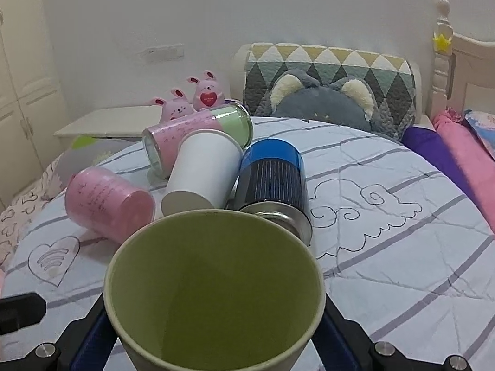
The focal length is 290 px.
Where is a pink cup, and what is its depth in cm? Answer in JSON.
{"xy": [100, 201], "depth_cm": 23.4}
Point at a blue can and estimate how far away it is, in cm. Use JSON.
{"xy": [270, 188], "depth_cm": 21.1}
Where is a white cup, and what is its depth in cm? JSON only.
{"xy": [208, 159], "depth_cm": 25.9}
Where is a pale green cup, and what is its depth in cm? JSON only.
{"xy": [214, 299], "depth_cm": 13.8}
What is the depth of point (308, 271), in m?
0.102
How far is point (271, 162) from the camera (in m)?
0.238
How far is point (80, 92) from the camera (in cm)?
168.2
